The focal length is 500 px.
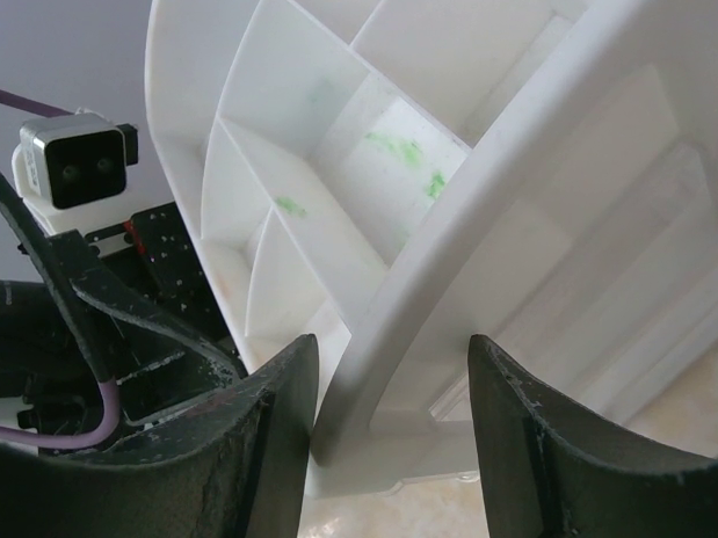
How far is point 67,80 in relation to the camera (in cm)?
51.1

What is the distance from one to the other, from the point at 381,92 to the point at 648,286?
0.12 m

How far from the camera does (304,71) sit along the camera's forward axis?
198mm

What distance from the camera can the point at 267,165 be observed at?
19.0 cm

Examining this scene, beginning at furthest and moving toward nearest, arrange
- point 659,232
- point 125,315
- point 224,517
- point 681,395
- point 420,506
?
1. point 420,506
2. point 681,395
3. point 125,315
4. point 659,232
5. point 224,517

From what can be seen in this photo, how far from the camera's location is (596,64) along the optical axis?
86 mm

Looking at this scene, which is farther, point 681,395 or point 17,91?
point 17,91

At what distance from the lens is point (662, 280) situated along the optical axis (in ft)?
0.57

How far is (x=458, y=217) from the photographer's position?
3.74 inches

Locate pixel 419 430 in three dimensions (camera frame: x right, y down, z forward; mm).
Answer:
(19, 49, 151)

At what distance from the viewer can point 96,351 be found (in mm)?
249

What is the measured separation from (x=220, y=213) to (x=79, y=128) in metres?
0.11

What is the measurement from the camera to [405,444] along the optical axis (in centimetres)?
15.0

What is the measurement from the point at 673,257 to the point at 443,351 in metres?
0.10

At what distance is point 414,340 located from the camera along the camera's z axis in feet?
0.36

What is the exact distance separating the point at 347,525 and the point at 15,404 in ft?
0.84

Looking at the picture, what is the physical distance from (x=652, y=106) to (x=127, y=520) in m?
0.12

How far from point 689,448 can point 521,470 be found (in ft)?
0.83

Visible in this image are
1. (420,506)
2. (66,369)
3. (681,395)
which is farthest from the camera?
(420,506)

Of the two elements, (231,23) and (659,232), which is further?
(231,23)

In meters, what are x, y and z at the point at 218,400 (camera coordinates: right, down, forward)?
(-0.026, 0.024, 0.095)

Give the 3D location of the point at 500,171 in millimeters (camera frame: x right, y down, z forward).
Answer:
(26, -18, 91)

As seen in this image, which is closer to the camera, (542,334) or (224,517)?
(224,517)
